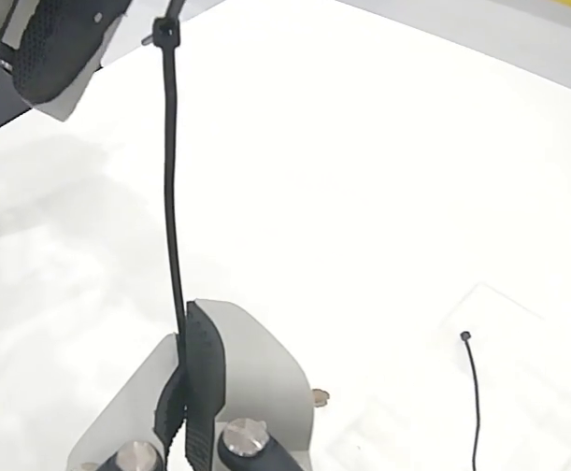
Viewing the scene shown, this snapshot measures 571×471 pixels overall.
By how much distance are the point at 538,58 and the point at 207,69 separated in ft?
4.265

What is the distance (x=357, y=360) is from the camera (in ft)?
0.888

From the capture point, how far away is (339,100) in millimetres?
429

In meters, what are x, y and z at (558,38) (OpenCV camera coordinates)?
(0.779, -0.560, 1.507)

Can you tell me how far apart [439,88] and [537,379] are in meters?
0.264

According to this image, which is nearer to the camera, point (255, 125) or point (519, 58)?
point (255, 125)

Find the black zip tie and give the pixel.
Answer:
(171, 193)

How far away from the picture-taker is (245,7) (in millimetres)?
539

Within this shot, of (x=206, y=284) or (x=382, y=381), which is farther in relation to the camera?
(x=206, y=284)

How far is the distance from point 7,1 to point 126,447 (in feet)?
0.447

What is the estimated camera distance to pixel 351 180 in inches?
14.40

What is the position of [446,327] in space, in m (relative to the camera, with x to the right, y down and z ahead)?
(0.094, 0.057, 0.285)

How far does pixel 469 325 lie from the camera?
286 millimetres

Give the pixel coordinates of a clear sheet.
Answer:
(563, 426)

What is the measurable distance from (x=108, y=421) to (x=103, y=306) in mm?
229

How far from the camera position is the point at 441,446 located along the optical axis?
0.239 meters

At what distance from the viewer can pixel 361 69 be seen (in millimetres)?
456

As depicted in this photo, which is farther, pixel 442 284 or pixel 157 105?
pixel 157 105

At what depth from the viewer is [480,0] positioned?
5.414 feet
